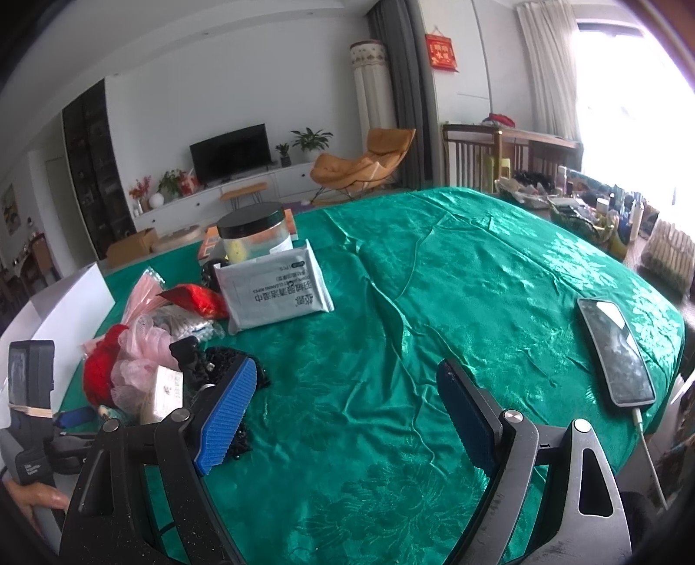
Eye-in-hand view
farther one between the point at (474, 350) and the point at (243, 307) = The point at (243, 307).
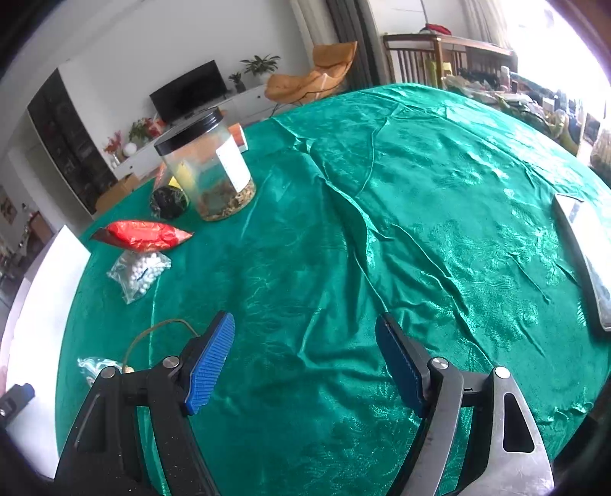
farther one between the point at (203, 138) and the point at (185, 79) = The point at (185, 79).
